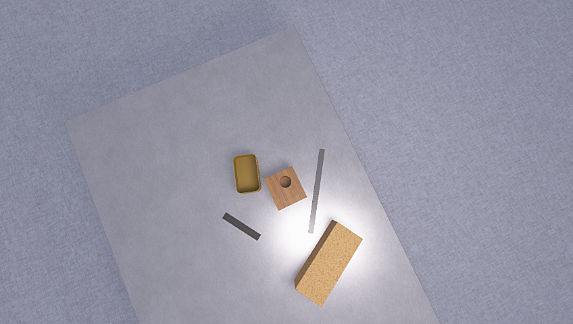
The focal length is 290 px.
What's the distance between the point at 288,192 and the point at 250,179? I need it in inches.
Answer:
5.2 inches
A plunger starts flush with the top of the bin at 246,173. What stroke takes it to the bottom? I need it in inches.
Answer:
1.7 inches
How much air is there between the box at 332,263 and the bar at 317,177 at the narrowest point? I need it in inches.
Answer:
1.0 inches
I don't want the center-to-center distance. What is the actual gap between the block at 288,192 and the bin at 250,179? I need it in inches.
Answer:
0.5 inches
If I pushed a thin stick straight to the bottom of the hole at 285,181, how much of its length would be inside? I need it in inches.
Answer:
1.2 inches
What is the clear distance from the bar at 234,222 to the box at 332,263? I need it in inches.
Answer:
6.0 inches
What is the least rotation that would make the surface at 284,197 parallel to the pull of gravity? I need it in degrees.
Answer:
90°
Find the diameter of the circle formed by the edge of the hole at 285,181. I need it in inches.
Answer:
1.3 inches
